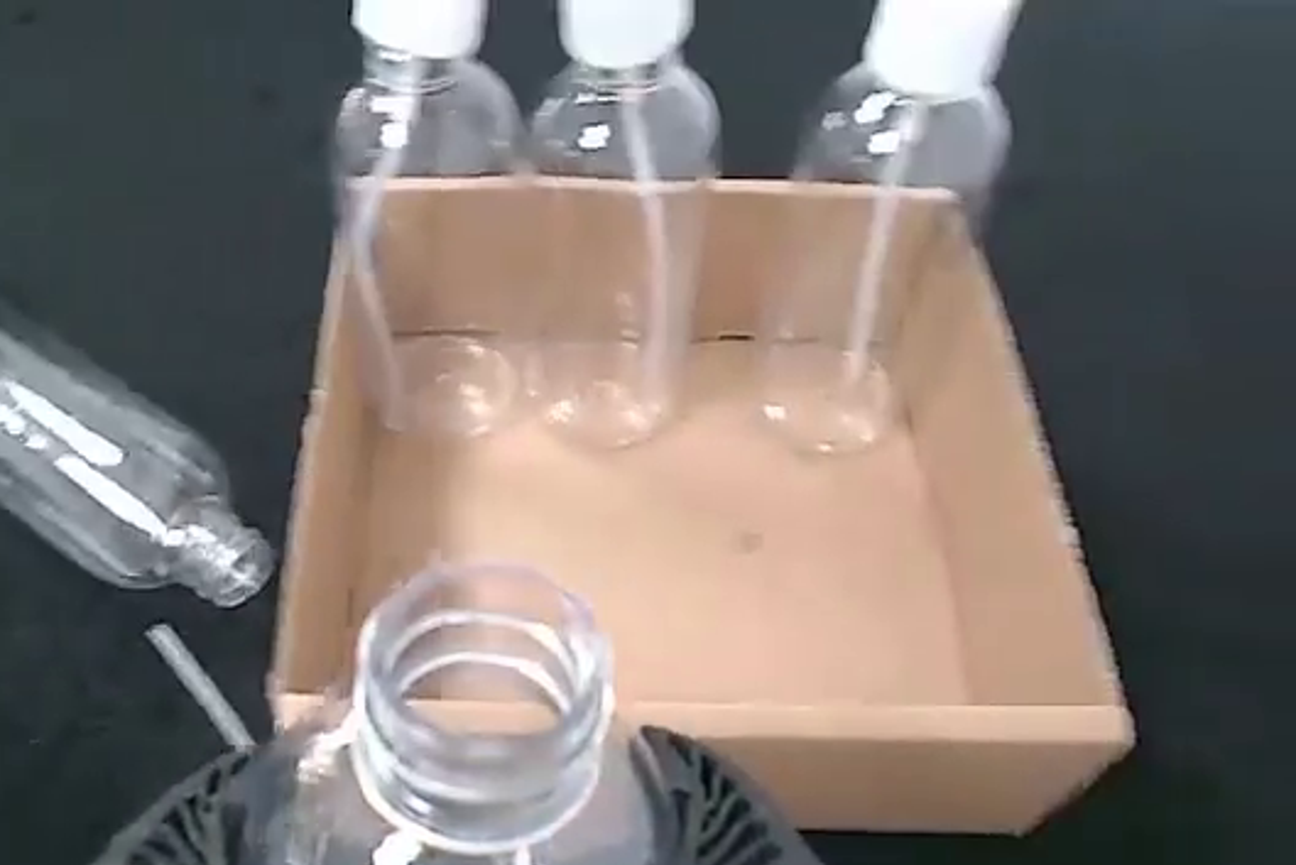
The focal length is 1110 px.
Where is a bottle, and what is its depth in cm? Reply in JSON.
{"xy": [625, 128], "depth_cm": 22.1}
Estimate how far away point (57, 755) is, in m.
0.245
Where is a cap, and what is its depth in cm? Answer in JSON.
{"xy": [929, 47], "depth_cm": 20.7}
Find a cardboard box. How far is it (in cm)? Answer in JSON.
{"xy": [870, 626], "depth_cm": 25.2}
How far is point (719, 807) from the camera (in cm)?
10.9
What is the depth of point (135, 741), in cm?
24.6
